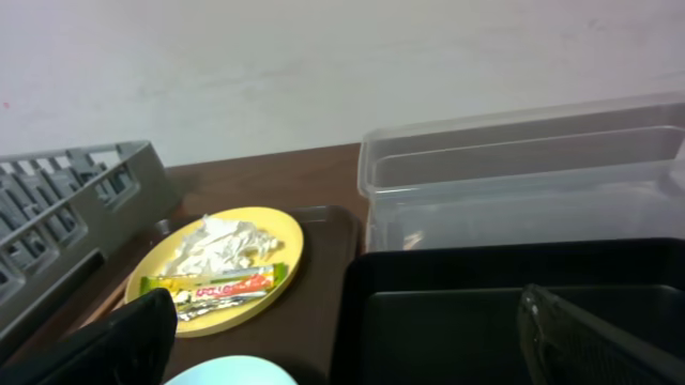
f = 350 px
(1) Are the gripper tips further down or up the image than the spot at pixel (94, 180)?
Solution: down
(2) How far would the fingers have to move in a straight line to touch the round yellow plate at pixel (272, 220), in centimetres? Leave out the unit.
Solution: 32.9
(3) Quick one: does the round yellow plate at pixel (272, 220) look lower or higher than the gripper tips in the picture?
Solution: higher
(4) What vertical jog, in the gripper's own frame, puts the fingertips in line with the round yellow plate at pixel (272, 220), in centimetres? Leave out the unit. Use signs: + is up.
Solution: -13.3
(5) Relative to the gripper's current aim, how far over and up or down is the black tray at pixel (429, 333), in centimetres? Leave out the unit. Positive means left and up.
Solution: -7.0, -14.4
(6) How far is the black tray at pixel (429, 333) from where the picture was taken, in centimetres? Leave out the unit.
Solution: 27.3
